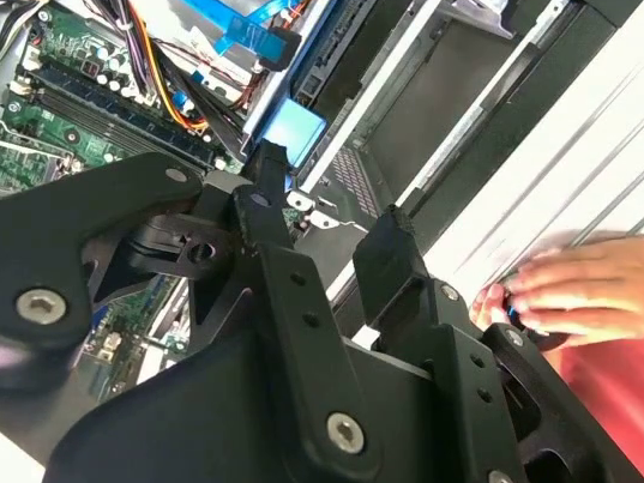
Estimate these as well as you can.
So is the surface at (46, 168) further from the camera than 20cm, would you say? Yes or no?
yes

